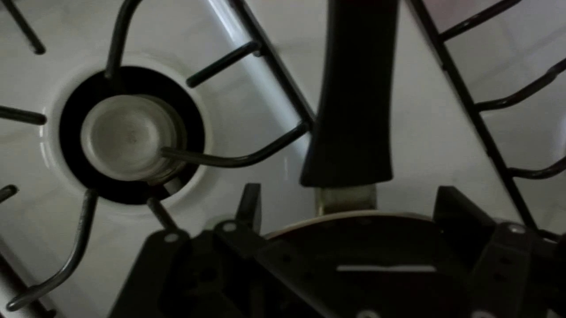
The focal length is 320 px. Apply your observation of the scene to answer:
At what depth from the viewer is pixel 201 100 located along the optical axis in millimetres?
245

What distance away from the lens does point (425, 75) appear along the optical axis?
0.240 metres

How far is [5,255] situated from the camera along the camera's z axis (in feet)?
0.731

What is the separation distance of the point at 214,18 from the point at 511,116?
0.247m

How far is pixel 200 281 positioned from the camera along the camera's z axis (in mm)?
111

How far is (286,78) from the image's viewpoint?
23.0cm

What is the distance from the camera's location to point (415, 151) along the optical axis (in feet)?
0.806

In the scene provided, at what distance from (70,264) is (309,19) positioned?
0.718ft

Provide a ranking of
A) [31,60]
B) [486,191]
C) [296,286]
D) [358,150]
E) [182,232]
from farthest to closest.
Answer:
[486,191] > [31,60] > [358,150] > [182,232] > [296,286]

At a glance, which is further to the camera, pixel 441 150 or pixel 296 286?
pixel 441 150

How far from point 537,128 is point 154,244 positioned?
0.302 meters

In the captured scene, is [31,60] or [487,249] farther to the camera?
[31,60]

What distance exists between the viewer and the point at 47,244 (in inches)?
9.27

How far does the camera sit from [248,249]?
99 mm

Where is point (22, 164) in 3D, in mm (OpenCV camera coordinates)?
(-187, 3, 231)

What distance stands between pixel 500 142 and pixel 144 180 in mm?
282

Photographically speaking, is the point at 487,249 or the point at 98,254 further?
the point at 98,254

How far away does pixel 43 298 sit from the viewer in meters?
0.229

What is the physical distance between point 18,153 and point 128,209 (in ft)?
0.277

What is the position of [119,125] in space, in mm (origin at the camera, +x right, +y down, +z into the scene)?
(-115, -24, 225)

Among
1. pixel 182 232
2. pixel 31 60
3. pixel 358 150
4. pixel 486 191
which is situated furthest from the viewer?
pixel 486 191

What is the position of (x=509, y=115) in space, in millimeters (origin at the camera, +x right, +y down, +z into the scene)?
(182, -36, 264)

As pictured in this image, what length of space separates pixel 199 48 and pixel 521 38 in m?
0.253
